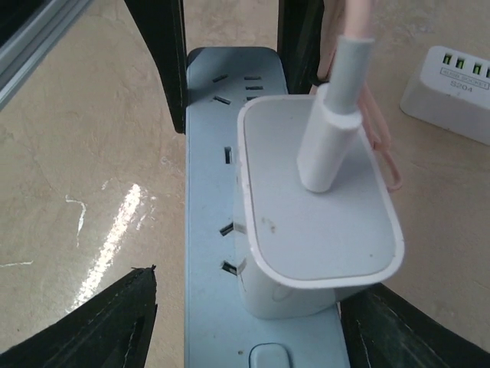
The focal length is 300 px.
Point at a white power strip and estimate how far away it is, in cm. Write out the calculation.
Location: (446, 95)
Opposite edges: (443, 128), (470, 55)
Size in pixels = sqrt((470 - 443)^2 + (128 - 55)^2) = 78 px
Physical size: about 5.7 cm
Depth = focal length * physical size / size in pixels = 300 * 5.7 / 78 = 21.9 cm
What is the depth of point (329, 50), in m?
0.100
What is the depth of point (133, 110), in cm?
24.2
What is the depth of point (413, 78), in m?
0.231
